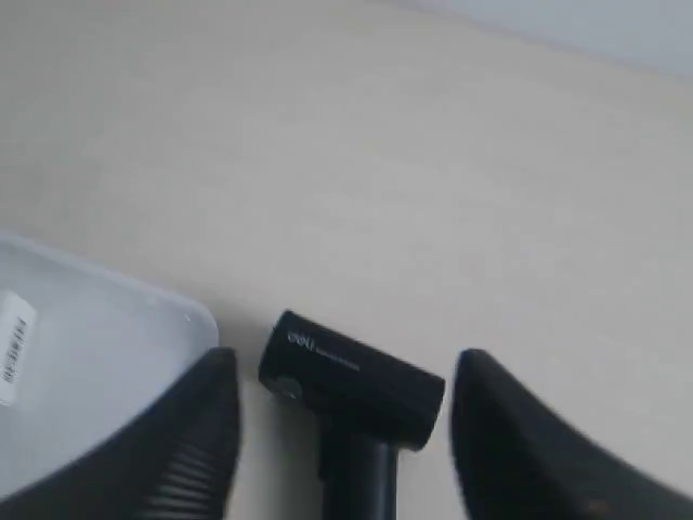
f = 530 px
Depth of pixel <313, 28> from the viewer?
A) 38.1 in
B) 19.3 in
B

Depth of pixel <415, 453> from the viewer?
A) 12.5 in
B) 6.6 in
A

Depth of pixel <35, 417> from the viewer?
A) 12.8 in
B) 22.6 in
A

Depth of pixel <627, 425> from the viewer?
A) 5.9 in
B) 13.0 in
B

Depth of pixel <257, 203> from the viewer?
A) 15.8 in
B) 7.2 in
A

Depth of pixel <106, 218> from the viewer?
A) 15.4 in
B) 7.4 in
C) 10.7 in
A

